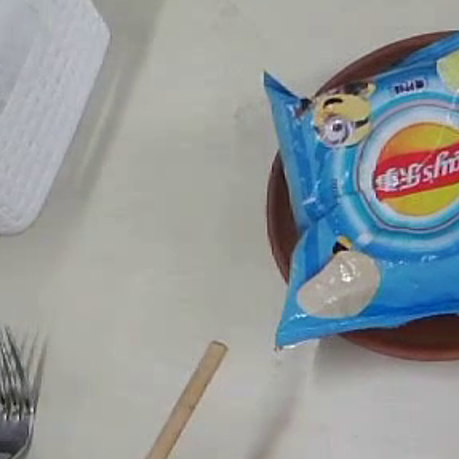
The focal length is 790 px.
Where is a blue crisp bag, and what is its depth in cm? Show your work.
Location: (429, 171)
Opposite edges: (410, 58), (454, 312)
Size in the image = sqrt((454 - 410)^2 + (312 - 58)^2) = 258 px
Actual size ≈ 10.6 cm
Distance from the camera = focal length * actual size / size in the image = 790 * 10.6 / 258 = 32.5 cm
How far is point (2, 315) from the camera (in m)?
0.40
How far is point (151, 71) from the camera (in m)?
0.41
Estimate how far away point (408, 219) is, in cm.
30.5
